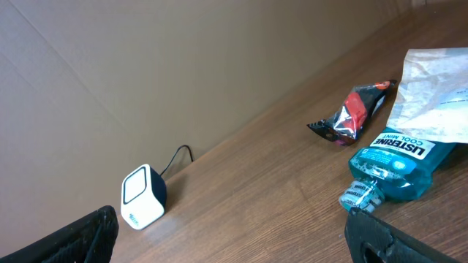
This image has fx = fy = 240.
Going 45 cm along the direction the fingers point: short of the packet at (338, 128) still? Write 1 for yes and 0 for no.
0
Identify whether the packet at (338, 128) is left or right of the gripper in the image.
Right
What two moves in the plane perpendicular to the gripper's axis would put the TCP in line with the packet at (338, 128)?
16.5 cm right, 7.9 cm down
